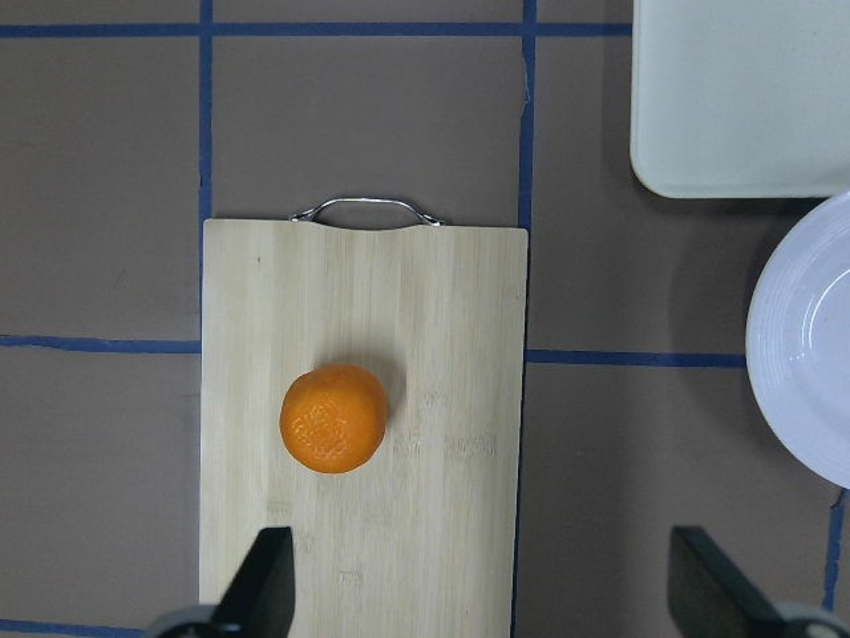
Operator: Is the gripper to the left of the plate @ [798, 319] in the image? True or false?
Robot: true
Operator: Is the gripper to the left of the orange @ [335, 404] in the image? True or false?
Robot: false
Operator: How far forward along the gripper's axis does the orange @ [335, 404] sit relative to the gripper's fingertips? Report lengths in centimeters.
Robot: 23.3
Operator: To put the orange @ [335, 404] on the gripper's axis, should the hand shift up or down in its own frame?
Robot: down
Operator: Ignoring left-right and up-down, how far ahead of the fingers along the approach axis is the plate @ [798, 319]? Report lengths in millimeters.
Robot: 274
